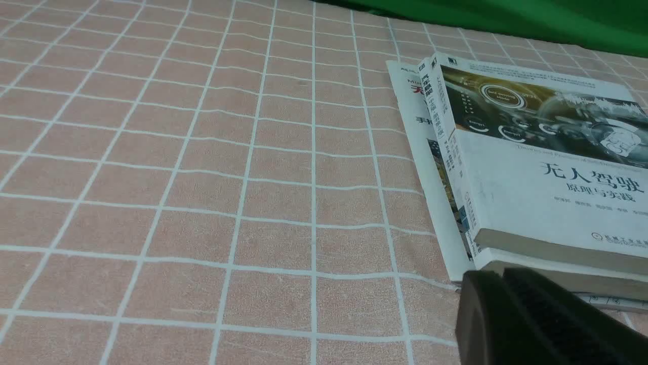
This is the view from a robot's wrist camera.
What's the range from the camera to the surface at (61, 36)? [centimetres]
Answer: 48.5 cm, roughly.
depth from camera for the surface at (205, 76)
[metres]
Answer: About 0.463 m from the camera.
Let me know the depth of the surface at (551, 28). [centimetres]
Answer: It's roughly 65.7 cm from the lens.
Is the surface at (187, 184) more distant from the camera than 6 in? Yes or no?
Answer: yes
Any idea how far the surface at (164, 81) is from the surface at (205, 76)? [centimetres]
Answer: approx 4.1 cm
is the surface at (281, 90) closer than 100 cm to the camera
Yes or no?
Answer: yes
